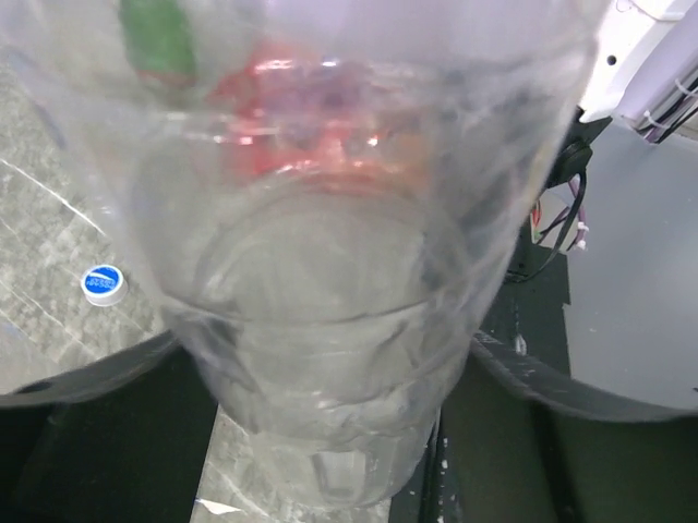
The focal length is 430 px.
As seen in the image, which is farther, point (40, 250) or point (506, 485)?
point (40, 250)

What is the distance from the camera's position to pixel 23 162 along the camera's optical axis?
1.278 feet

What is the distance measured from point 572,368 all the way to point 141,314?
37.8cm

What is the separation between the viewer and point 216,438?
0.300m

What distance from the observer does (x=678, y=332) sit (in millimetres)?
444

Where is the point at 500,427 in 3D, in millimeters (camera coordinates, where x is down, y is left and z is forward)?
(31, -29, 81)

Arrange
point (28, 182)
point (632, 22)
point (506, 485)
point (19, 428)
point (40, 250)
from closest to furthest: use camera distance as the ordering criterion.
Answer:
point (19, 428)
point (506, 485)
point (632, 22)
point (40, 250)
point (28, 182)

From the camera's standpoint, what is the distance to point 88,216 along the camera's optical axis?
37.4 centimetres

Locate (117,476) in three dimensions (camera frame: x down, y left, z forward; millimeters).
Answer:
(39, 42, 78)

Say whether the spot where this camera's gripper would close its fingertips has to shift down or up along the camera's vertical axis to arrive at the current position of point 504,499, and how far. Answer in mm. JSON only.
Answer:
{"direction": "down", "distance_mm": 27}

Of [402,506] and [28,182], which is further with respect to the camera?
[28,182]

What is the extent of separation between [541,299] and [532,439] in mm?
396

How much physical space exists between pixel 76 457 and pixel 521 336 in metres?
0.391

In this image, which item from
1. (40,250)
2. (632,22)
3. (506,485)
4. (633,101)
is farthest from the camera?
(633,101)

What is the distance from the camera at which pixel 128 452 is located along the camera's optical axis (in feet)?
0.267

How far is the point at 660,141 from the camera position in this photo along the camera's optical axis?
0.643m

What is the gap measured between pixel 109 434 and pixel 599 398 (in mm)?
85

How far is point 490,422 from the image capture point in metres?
0.087

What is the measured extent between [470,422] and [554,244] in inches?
16.88

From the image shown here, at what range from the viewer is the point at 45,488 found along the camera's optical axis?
6.3 centimetres

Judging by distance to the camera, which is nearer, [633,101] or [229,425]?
[229,425]

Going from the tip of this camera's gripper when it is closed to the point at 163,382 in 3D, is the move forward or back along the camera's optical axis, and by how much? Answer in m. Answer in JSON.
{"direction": "back", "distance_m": 0.053}

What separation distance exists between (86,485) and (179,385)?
3.6cm

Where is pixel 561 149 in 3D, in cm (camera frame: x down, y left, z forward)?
(-10.2, -19.1, 37.9)

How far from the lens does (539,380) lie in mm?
83

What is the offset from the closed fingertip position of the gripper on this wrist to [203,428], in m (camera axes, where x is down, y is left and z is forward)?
(0.030, 0.036, -0.027)

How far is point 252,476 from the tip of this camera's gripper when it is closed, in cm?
20.1
